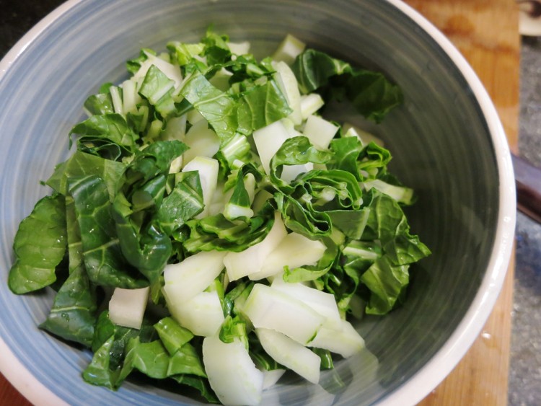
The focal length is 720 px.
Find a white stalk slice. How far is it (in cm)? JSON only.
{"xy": [282, 314], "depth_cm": 31.1}
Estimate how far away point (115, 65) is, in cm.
37.2
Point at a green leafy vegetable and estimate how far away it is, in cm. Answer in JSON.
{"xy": [39, 246], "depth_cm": 32.4}
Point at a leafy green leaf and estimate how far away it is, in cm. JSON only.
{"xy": [101, 234], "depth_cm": 31.2}
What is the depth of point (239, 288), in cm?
32.5
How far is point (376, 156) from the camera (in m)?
0.360
